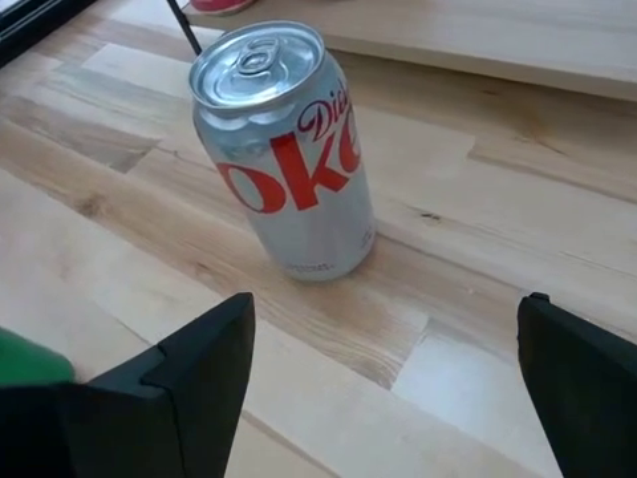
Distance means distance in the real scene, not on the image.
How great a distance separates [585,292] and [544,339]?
14.9 centimetres

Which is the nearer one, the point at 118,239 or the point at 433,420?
the point at 433,420

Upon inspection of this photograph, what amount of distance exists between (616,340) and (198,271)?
0.803ft

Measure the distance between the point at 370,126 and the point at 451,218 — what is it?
0.345 ft

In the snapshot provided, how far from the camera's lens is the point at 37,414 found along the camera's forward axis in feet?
0.134

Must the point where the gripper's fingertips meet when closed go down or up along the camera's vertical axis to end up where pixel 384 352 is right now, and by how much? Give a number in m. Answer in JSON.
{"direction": "down", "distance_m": 0.039}

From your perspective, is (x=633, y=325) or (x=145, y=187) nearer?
(x=633, y=325)

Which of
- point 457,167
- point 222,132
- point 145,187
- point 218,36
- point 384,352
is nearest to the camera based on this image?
point 222,132

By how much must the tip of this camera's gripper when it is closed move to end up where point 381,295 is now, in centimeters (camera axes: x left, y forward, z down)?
(-1.6, 12.9, 1.2)

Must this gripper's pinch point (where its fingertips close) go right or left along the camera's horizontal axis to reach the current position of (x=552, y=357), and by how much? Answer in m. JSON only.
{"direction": "right", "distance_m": 0.029}

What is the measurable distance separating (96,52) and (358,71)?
1.062 feet

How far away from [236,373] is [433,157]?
234mm

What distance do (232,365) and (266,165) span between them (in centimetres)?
10.1

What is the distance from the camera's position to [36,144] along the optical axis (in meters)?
0.418

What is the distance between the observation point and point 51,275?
314mm

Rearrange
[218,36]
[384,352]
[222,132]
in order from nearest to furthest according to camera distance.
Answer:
[222,132]
[384,352]
[218,36]

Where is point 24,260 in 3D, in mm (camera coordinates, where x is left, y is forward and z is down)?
(214, 329, 16)

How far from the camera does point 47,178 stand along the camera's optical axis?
383 mm

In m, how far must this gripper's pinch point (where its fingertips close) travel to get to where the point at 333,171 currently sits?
0.093

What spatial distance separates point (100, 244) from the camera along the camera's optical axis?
319mm

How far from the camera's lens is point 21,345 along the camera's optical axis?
21.8cm

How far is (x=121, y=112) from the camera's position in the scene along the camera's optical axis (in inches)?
16.40

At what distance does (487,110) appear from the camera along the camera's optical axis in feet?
0.978

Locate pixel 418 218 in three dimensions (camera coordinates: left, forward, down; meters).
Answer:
(-0.062, 0.261, -0.013)

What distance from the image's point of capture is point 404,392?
0.204 metres

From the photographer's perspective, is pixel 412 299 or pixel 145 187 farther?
pixel 145 187

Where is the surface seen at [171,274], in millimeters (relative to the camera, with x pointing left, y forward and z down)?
(94, 286, 23)
